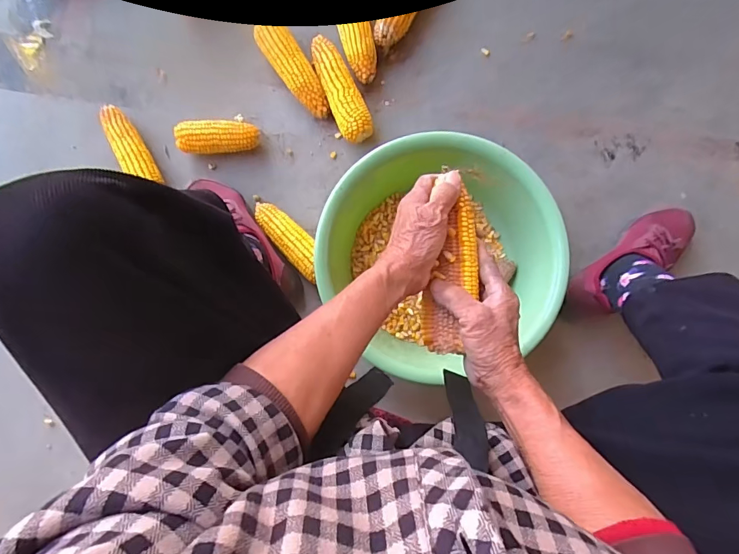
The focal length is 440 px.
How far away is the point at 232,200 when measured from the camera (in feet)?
2.244

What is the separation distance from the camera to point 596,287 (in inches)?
25.03

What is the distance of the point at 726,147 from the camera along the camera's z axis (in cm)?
74.0

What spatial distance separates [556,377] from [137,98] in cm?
85.8

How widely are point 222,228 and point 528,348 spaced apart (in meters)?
0.456

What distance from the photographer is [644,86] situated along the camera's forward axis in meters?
0.743

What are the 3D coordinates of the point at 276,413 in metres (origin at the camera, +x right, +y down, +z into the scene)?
(-0.060, 0.089, 0.285)

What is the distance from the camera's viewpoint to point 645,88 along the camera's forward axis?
74.3 centimetres

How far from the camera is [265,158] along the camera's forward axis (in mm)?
758

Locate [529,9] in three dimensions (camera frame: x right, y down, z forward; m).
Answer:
(0.274, -0.458, 0.748)

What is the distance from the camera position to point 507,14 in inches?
29.45

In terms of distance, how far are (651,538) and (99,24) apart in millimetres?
1024

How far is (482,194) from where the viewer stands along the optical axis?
2.354 ft

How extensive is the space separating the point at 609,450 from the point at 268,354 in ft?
1.016

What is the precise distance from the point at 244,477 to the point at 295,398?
80 millimetres

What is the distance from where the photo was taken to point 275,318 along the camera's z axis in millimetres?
368

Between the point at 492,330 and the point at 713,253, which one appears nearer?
the point at 492,330

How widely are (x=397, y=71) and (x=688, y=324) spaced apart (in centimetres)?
57.6

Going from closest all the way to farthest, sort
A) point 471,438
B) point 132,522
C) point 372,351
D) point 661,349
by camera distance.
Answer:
point 132,522 < point 471,438 < point 661,349 < point 372,351

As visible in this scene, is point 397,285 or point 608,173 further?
point 608,173

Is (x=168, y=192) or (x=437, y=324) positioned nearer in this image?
(x=168, y=192)

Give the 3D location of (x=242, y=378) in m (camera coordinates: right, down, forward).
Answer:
(-0.088, 0.070, 0.302)

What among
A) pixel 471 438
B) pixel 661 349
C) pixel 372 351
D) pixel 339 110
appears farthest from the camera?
pixel 339 110
